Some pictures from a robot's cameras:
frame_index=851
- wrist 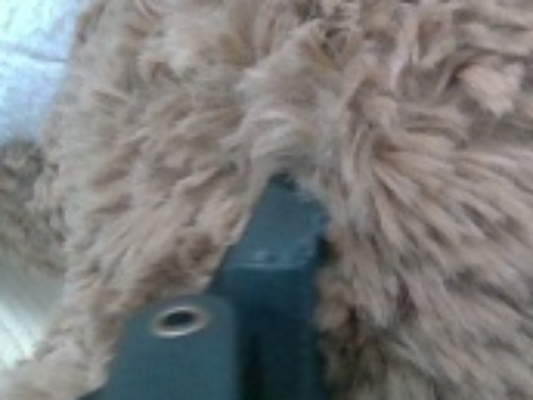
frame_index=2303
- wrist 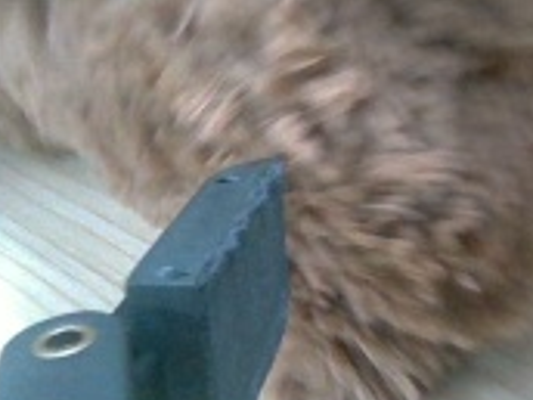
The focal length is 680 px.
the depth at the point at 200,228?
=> That's 7.9cm.
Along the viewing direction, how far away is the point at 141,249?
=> 20.2cm, roughly.
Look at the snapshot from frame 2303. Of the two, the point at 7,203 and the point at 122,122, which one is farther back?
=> I'd go with the point at 7,203.
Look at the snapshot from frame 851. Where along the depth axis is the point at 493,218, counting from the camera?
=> I'd say 7.1cm.
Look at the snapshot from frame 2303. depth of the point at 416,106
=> It's roughly 8.9cm from the lens.
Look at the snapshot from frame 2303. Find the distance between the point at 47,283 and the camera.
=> That's 20.0cm.
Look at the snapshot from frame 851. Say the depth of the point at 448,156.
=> Maybe 7.5cm.
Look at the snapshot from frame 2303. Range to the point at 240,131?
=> Approximately 9.9cm.
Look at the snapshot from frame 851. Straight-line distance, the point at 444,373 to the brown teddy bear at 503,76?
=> Approximately 3.4cm.
